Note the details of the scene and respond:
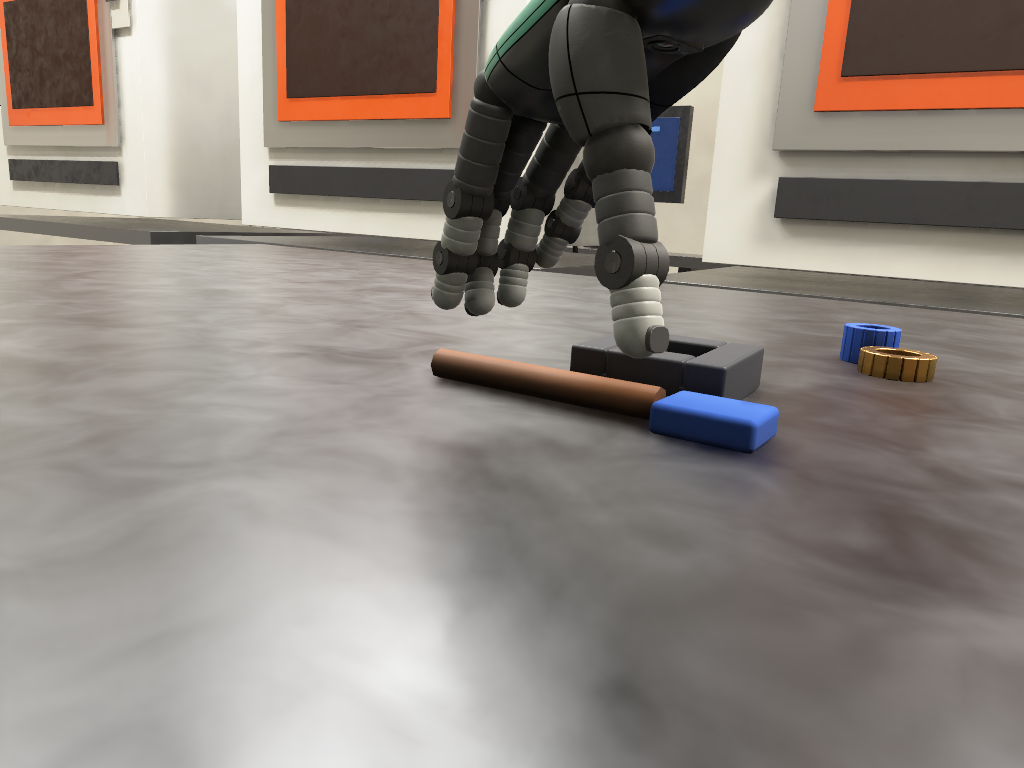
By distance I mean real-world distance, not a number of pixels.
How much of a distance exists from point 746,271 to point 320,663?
6.785 ft

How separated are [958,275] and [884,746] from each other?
146.8cm

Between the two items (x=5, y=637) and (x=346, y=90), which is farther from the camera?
(x=346, y=90)

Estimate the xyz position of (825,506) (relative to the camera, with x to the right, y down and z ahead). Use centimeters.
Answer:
(10.2, 4.0, 24.2)

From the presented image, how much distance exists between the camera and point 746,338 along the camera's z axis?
602mm

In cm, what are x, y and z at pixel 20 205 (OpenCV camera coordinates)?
(-193.3, -70.2, 293.1)

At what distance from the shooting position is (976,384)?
46.3 cm

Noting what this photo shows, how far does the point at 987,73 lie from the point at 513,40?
136.4cm

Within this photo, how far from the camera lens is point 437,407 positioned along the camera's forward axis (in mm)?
337

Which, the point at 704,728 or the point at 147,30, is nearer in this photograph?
the point at 704,728

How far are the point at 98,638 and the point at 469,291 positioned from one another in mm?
214

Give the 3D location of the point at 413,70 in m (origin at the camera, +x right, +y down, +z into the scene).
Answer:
(-0.246, -0.783, 1.861)

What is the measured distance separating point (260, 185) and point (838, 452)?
87.37 inches

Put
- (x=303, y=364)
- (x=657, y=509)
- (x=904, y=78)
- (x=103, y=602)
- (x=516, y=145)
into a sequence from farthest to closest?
(x=904, y=78), (x=303, y=364), (x=516, y=145), (x=657, y=509), (x=103, y=602)

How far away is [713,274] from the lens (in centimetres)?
185.3

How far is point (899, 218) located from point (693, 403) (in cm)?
129.0

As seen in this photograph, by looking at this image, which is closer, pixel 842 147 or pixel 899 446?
pixel 899 446

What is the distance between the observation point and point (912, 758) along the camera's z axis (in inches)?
5.02

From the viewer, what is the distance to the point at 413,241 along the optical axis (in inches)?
109.07

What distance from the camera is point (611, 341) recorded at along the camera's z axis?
0.397m

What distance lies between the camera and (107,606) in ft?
0.525

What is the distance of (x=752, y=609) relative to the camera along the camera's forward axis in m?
0.174

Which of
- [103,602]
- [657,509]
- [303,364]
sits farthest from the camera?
[303,364]
